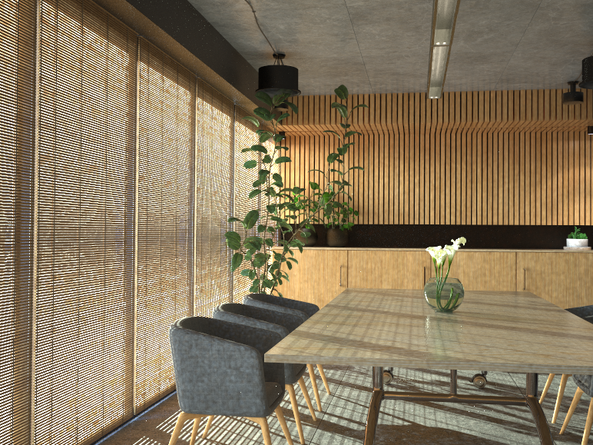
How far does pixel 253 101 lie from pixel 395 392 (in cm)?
517

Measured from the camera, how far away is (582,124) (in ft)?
31.7

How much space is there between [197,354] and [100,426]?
1.32 m

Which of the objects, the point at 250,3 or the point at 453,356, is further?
the point at 250,3

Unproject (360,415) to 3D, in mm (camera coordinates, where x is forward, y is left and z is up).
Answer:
(5596, -527, -1584)

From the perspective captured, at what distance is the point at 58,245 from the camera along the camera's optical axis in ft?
14.0

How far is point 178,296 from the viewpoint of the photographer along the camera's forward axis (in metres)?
6.41

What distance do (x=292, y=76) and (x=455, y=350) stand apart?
15.8ft

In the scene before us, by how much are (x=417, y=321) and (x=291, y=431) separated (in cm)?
144

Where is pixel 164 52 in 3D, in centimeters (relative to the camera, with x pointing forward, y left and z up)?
(598, 116, 149)

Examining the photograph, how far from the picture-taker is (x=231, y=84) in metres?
7.29

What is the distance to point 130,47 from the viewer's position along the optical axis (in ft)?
17.4

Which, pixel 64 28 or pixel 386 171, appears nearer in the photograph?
pixel 64 28

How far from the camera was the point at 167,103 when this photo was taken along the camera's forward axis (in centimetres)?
612

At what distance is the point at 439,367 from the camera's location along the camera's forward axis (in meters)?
3.06

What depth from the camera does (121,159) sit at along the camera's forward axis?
517 centimetres

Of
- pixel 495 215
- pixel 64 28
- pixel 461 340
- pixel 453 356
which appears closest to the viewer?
pixel 453 356

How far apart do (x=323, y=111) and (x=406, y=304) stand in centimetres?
500

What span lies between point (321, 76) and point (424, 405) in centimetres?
450

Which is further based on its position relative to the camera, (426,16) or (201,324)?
(426,16)

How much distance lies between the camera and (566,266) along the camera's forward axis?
9761 mm

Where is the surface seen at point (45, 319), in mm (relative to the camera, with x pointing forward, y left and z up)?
(4115, 1509, -583)

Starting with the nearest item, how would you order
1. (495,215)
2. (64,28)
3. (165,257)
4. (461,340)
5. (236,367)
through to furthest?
(461,340) → (236,367) → (64,28) → (165,257) → (495,215)
